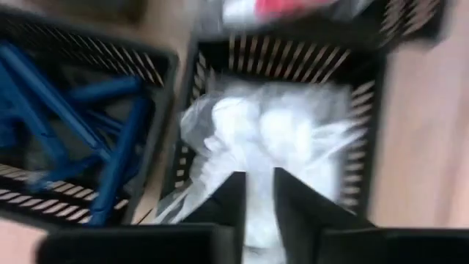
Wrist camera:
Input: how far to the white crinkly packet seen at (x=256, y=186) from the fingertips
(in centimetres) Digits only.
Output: 0.6
